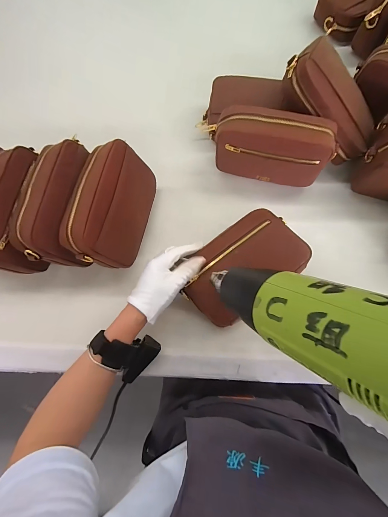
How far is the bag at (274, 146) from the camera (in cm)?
44.2
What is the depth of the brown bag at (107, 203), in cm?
42.2
